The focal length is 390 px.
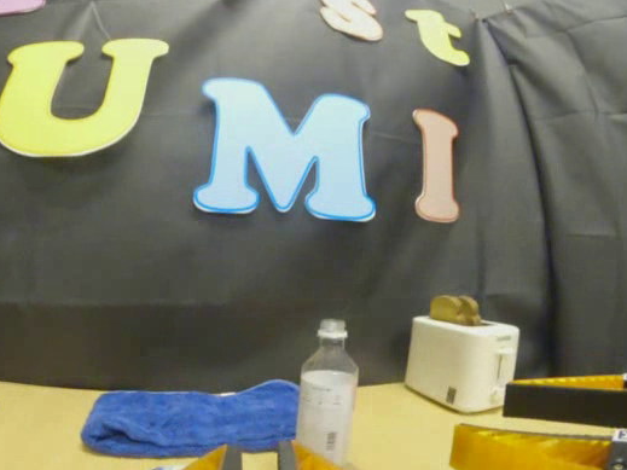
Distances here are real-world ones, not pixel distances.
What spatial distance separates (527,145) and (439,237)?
0.458 meters

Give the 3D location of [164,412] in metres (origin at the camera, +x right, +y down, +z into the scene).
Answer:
(-0.202, 0.279, 0.456)

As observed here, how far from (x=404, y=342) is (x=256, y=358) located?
1.101 feet

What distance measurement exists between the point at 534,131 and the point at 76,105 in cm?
115.4

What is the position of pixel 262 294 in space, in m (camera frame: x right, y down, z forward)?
(-0.094, 0.125, 0.707)

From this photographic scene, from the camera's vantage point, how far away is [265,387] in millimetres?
595

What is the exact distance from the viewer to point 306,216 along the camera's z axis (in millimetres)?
759

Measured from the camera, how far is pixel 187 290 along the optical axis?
0.655 metres

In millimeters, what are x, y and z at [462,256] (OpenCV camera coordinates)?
(368, 52, 904)

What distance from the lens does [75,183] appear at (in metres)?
0.600

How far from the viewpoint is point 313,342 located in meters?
0.736

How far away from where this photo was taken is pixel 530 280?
34.56 inches

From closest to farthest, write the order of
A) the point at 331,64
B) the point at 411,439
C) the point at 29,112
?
the point at 411,439
the point at 29,112
the point at 331,64

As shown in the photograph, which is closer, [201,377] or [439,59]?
[201,377]

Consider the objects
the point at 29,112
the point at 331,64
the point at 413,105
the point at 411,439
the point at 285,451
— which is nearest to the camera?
the point at 285,451

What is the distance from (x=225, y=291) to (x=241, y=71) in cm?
52.1

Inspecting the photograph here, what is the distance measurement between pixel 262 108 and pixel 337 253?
0.370 meters

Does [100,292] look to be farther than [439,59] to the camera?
No

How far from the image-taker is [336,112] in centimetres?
81.8

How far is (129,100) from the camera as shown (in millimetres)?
650

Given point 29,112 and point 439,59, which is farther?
point 439,59

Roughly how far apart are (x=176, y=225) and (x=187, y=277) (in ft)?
0.357

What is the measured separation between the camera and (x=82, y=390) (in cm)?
56.1
